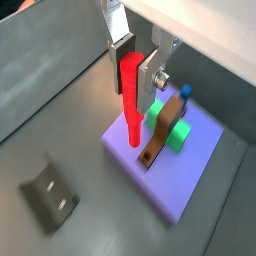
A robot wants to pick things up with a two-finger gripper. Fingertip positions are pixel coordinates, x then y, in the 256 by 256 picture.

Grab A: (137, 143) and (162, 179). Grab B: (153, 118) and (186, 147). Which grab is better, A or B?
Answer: B

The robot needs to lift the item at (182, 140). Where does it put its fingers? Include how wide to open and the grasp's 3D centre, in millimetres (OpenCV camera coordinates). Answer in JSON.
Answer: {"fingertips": [[152, 123], [192, 134]], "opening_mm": 89, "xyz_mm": [107, 1, 355]}

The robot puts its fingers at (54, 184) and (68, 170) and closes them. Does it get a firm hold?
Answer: Yes

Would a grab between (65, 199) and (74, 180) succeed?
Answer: Yes

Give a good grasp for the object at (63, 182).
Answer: [[58, 187], [69, 174]]

